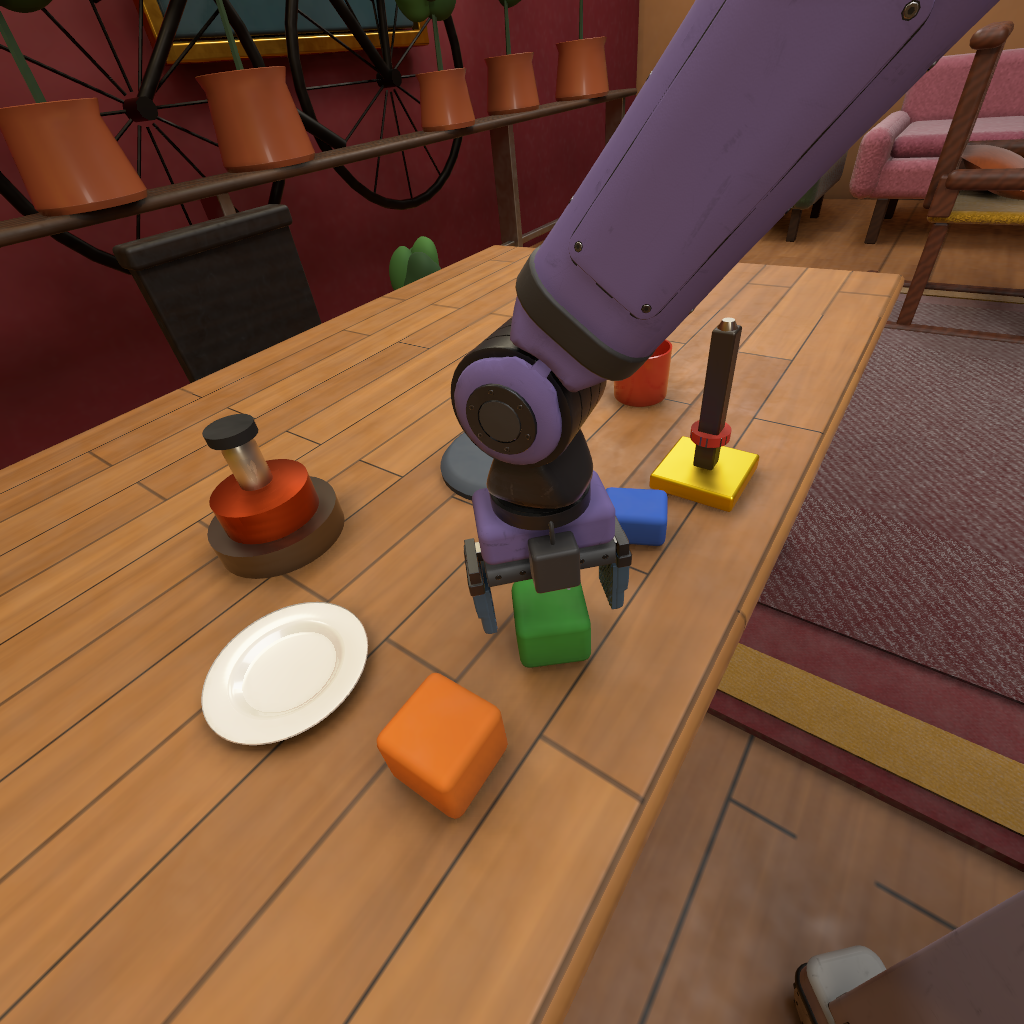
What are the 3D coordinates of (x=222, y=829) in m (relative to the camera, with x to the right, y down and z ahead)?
(-0.217, 0.238, 0.393)

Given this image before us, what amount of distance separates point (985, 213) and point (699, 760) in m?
2.54

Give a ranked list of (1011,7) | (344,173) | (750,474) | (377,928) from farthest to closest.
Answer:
(1011,7) → (344,173) → (750,474) → (377,928)

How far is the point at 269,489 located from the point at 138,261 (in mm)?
1270

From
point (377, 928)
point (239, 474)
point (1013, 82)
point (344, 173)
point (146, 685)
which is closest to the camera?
point (377, 928)

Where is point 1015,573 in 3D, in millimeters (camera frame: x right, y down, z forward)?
(1325, 162, 1383)

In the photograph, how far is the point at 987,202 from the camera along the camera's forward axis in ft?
7.34

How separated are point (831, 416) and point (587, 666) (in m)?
0.53

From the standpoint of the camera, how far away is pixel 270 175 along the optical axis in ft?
6.45

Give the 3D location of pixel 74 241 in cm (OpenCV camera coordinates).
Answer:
(-151.9, -93.9, 182.4)

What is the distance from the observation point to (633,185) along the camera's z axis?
199 mm

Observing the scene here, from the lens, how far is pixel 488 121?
9.036 ft

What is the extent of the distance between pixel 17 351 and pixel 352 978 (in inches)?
109.86

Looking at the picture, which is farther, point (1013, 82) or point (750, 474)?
point (1013, 82)

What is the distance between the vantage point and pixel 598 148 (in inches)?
194.75

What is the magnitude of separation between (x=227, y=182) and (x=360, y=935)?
2.29 metres

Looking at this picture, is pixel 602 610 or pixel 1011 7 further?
pixel 1011 7

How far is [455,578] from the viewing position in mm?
565

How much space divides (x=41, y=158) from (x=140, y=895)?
78.28 inches

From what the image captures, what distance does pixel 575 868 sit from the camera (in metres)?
0.35

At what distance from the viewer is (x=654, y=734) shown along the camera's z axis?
16.29 inches

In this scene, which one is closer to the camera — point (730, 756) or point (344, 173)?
point (730, 756)

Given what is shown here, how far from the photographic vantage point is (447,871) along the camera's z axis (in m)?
0.36
